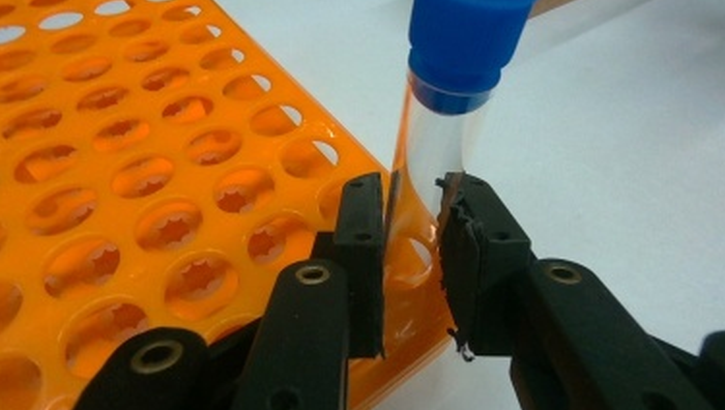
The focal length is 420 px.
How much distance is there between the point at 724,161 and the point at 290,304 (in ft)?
0.771

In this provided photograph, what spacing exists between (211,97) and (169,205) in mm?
49

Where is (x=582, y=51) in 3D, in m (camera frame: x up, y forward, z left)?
(0.098, 0.260, -0.140)

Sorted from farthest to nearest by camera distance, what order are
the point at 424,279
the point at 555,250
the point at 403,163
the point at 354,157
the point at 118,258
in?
the point at 555,250, the point at 354,157, the point at 118,258, the point at 424,279, the point at 403,163

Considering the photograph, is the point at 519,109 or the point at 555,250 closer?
the point at 555,250

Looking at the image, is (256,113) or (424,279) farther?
(256,113)

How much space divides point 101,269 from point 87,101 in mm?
75

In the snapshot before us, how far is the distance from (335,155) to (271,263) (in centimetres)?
4.4

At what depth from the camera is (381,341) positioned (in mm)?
83

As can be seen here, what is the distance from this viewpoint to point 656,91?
0.234 metres

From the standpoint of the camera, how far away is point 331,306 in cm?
6.4

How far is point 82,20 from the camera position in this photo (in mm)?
185

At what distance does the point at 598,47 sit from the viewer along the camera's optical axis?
0.859ft

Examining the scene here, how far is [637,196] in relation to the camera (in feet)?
0.610

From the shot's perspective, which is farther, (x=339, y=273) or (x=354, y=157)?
(x=354, y=157)

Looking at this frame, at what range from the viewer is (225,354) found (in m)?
0.065

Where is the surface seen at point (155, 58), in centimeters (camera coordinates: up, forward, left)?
(5.8, 16.7, 8.2)

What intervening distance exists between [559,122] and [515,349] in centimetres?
17.5

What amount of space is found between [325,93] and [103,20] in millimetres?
106

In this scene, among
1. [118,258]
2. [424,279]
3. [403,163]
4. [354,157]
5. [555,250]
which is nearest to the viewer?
[403,163]

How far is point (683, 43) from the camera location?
0.872ft

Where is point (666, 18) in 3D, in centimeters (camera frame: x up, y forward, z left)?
(13.2, 28.6, -21.4)

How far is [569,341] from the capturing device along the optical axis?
55mm
